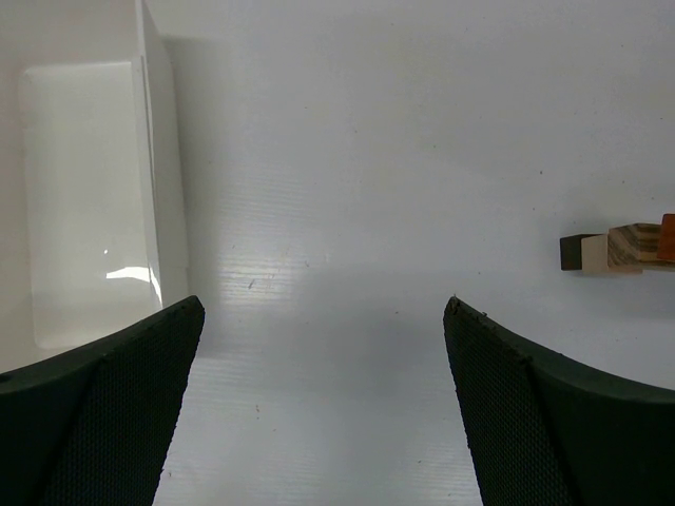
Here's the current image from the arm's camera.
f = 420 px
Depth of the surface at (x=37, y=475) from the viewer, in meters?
~0.071 m.

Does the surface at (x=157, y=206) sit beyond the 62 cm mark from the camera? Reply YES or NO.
NO.

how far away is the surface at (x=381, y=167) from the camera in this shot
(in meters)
~0.367 m.

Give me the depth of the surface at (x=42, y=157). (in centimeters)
~34.1 cm.

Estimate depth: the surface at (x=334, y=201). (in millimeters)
~362 mm.

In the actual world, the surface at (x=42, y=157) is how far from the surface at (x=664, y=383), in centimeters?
~57.8 cm.

